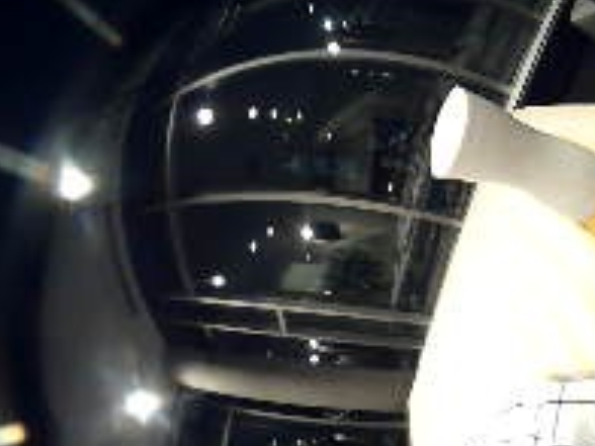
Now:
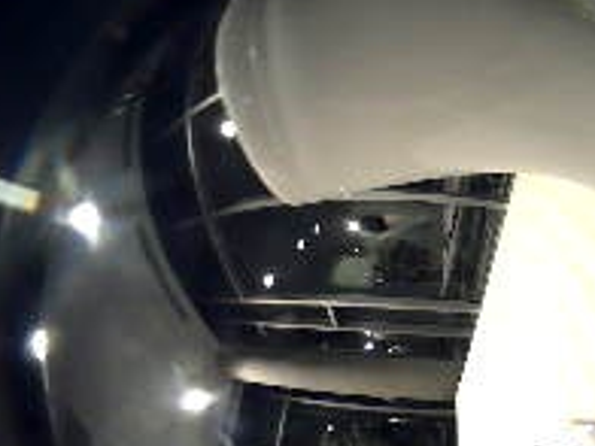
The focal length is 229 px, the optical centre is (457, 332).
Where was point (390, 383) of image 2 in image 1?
[339, 395]
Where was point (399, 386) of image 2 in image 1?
[348, 398]
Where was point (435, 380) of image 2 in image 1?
[384, 391]
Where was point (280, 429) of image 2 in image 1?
[226, 441]
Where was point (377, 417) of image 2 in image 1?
[326, 430]
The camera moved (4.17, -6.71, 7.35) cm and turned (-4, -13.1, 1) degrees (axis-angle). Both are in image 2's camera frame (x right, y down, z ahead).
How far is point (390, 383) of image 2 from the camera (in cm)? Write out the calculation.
Same point in image 1: (339, 395)
Lens distortion: too large to triangulate
Estimated depth ≈ 275.4 cm
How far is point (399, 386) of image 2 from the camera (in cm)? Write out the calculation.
Same point in image 1: (348, 398)
Lens distortion: too large to triangulate
Estimated depth ≈ 276.5 cm
